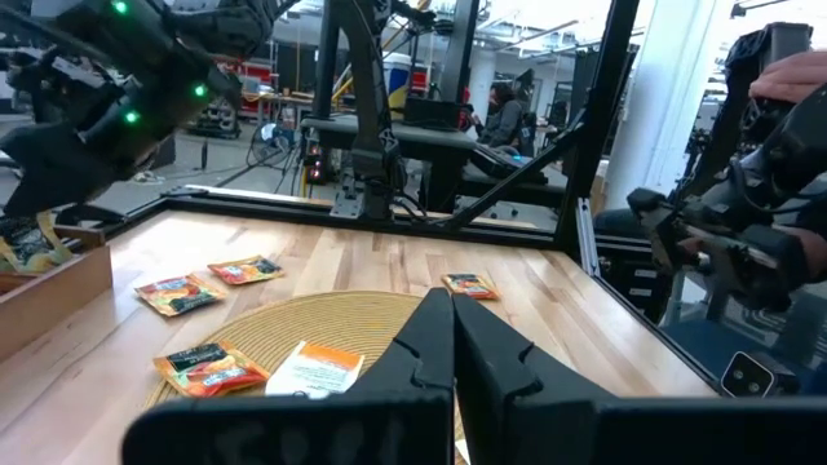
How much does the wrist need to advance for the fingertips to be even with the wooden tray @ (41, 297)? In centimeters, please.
Around 22.8 cm forward.
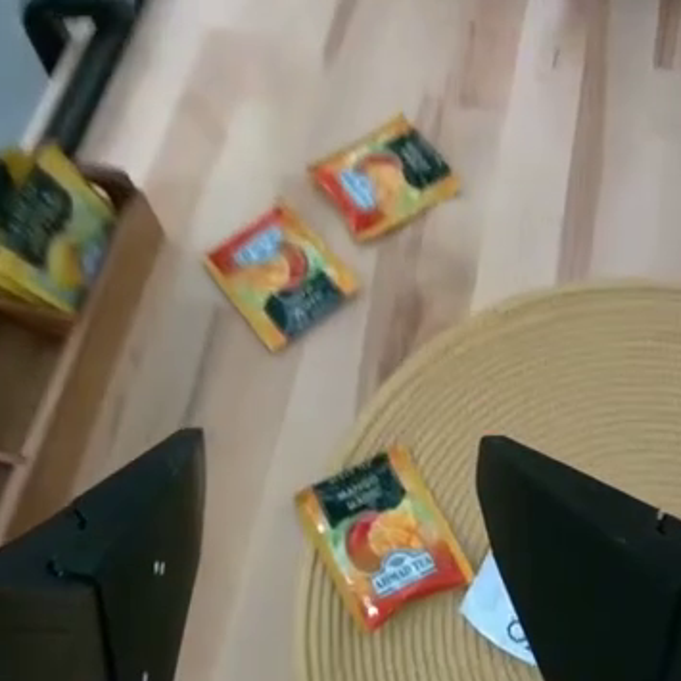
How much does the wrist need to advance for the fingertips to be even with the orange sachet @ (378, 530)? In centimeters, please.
Around 16.7 cm forward.
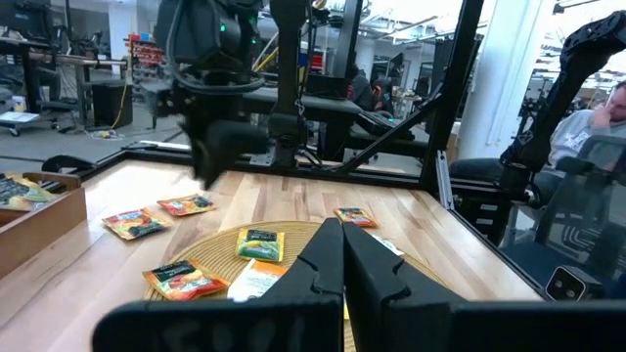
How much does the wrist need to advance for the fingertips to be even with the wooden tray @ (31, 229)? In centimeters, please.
Around 22.7 cm forward.
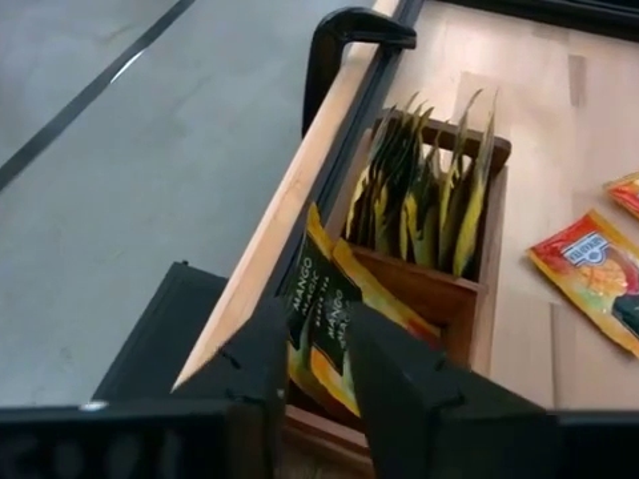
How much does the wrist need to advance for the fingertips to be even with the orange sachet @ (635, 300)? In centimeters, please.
Around 11.4 cm forward.
